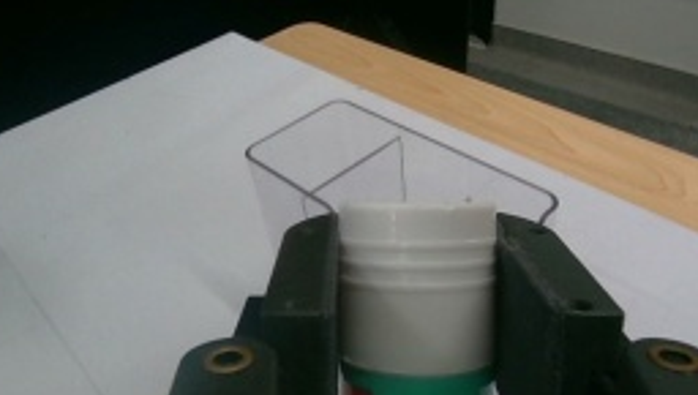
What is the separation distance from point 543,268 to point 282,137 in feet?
0.695

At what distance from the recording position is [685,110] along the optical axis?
1.562 meters

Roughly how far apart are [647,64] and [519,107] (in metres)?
1.388

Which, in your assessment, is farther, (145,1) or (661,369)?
(145,1)

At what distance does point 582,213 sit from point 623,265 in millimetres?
48

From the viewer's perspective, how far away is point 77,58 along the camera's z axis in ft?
3.202

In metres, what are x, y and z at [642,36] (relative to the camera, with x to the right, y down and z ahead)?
(0.815, -0.446, 1.650)

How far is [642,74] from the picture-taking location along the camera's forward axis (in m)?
1.677

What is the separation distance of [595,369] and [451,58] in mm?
1583

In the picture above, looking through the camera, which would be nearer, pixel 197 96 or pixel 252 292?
pixel 252 292

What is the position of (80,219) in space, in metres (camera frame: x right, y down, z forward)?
(-0.186, 0.016, 0.415)

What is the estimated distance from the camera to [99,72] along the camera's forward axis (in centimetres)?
101.3

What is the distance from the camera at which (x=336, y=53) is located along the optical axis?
609 millimetres

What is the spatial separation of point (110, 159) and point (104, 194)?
46 millimetres

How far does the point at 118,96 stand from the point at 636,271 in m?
0.452

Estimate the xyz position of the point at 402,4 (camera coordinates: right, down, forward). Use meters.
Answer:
(0.138, -0.495, 1.548)

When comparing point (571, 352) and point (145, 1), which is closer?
point (571, 352)

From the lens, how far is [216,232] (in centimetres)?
39.2

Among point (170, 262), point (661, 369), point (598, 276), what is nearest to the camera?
point (661, 369)

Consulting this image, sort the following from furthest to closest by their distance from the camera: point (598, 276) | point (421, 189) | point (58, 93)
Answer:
point (58, 93) → point (598, 276) → point (421, 189)

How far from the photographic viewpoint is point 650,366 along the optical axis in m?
0.063

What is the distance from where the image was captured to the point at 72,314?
34.6 cm

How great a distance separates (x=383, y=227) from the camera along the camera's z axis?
7.6 centimetres
